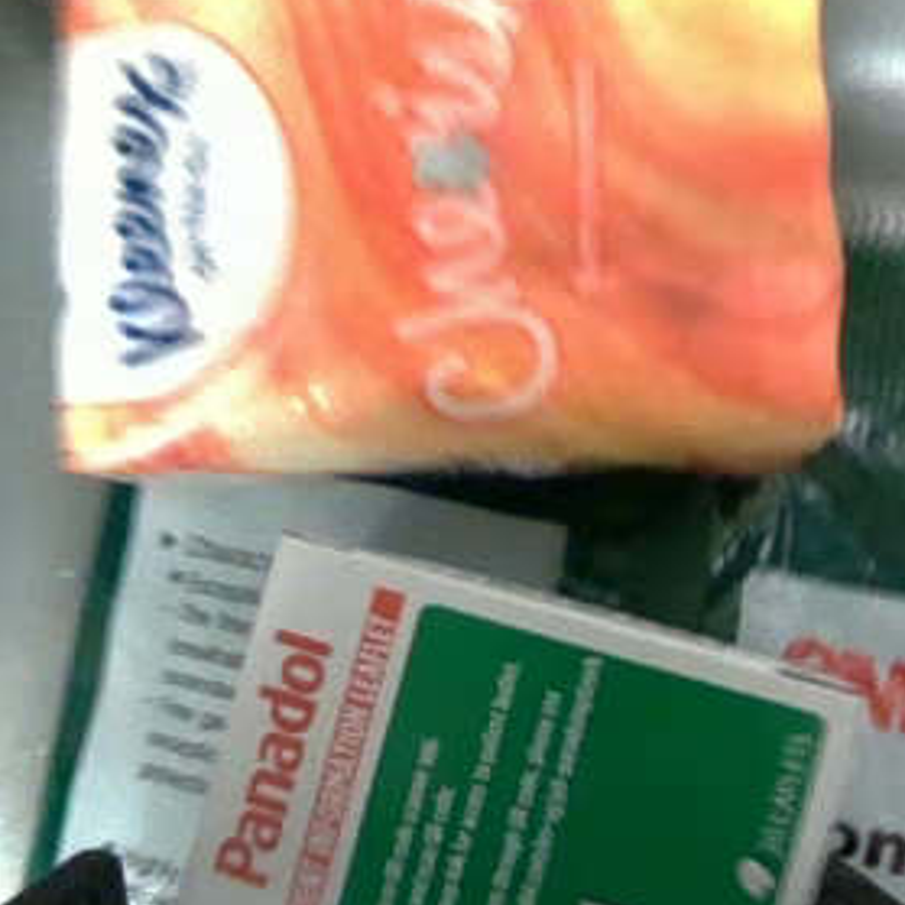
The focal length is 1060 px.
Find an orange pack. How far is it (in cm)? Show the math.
Location: (455, 244)
Opposite edges: (63, 214), (832, 214)
Apparent size = 832 - 63 = 769 px
Actual size ≈ 7.0 cm
Distance = focal length × actual size / apparent size = 1060 × 7.0 / 769 = 9.6 cm
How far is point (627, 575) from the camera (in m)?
0.116
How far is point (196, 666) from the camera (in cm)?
11.9
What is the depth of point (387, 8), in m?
0.093
